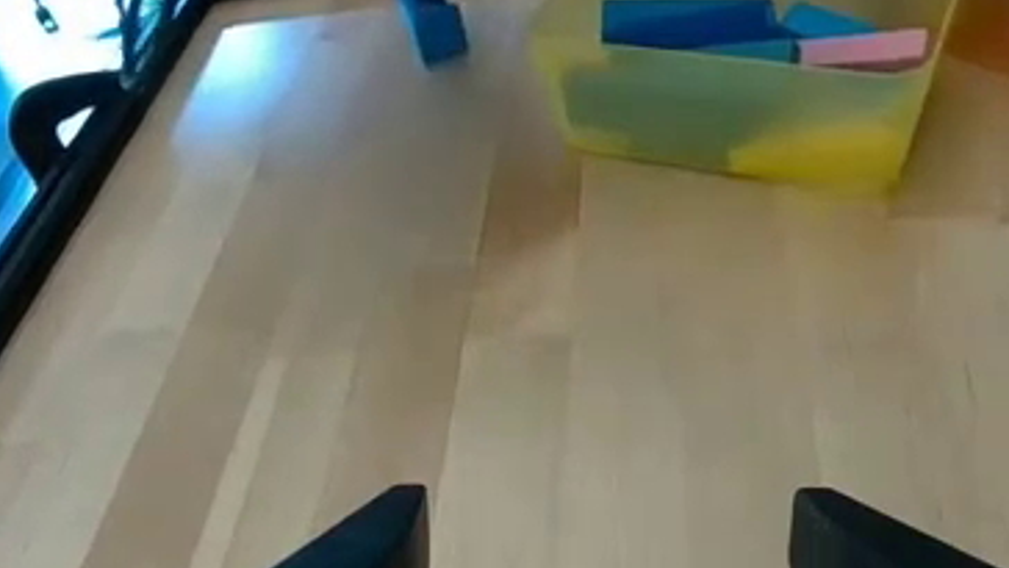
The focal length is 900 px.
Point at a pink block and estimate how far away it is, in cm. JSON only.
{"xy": [882, 51], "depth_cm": 40.4}
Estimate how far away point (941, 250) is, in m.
0.374
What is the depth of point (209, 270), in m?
0.456
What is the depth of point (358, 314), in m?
0.413
